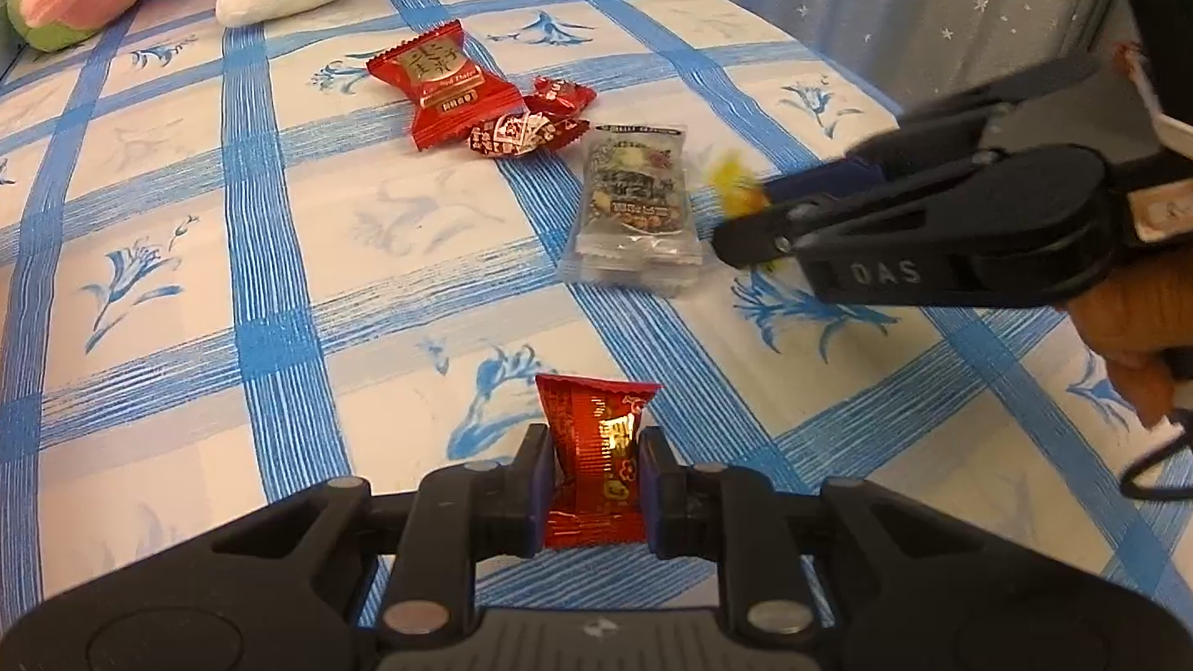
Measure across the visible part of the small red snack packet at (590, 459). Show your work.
Actual span ≈ 4.3 cm
Edges: (583, 546), (597, 378)
Apparent span = √((597 - 583)² + (546 - 378)²) = 169 px
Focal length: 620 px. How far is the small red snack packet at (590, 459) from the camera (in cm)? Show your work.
Distance = focal length × actual span / apparent span = 620 × 4.3 / 169 = 15.8 cm
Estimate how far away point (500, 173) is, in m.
0.258
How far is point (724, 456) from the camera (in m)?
0.179
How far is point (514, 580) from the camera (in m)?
0.147
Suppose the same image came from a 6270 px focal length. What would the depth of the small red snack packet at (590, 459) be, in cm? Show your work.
Distance = focal length × actual span / apparent span = 6270 × 4.3 / 169 = 159.5 cm
